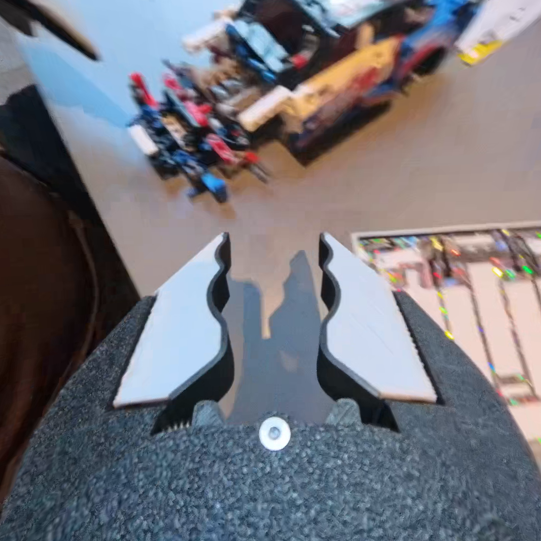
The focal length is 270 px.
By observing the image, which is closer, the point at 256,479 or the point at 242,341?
the point at 256,479

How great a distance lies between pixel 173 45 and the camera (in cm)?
23.4

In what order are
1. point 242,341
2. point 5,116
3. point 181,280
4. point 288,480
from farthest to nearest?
point 5,116, point 242,341, point 181,280, point 288,480

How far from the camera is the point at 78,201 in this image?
29.4cm

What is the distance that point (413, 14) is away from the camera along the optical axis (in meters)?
0.177

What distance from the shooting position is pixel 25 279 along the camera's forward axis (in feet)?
0.696

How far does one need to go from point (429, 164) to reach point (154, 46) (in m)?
0.262

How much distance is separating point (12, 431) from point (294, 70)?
330 mm

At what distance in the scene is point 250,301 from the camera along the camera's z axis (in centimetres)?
19.1

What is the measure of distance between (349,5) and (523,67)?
0.217m

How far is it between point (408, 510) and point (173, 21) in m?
0.350

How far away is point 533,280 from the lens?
203 millimetres

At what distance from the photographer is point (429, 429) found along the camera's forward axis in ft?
0.185

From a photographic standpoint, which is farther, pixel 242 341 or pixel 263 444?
pixel 242 341

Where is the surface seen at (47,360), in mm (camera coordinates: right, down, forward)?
(-182, 73, 224)

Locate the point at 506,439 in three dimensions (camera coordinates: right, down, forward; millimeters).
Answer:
(49, 35, 55)

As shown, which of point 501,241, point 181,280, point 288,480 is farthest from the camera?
point 501,241

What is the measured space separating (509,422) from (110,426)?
86 mm

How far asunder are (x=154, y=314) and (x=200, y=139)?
0.487 feet

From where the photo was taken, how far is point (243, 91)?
187mm

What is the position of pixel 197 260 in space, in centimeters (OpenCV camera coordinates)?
(-3.1, -0.5, 11.2)

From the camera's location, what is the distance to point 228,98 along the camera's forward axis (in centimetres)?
18.8

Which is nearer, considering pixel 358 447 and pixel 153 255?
pixel 358 447
